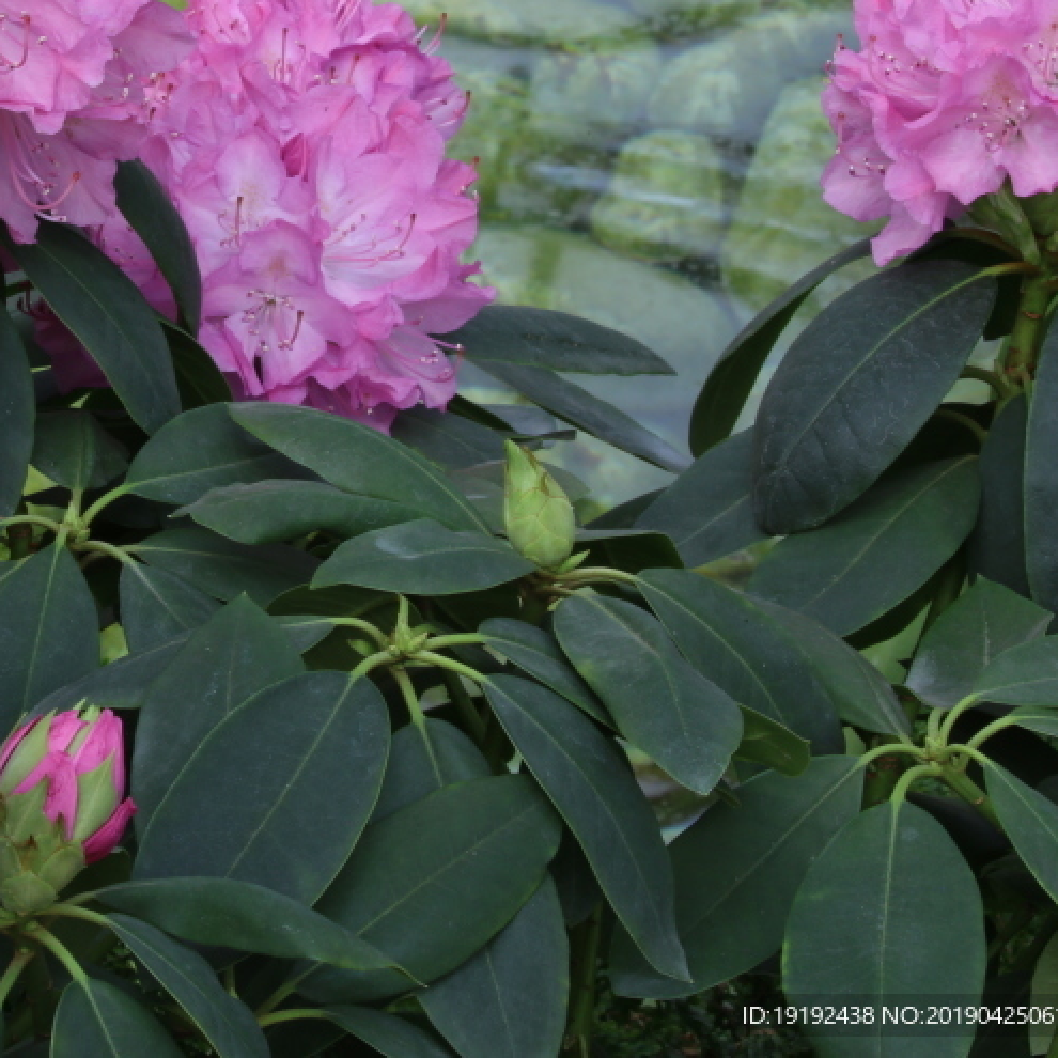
The glossy green leaf at (597, 811) is how far from the camera in cm? Format: JSON
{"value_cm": 65.9}
